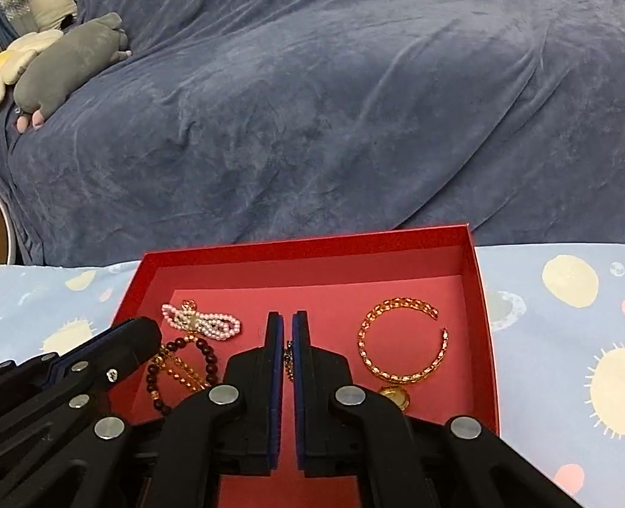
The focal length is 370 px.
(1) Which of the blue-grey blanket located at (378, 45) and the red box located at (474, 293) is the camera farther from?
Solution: the blue-grey blanket
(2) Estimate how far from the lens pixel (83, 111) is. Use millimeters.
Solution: 758 mm
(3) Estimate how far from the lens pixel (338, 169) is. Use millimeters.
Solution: 666 mm
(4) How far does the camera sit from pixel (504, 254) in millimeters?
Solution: 254 mm
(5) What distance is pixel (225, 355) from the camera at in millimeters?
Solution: 254 mm
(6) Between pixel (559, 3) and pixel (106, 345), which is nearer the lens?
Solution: pixel (106, 345)
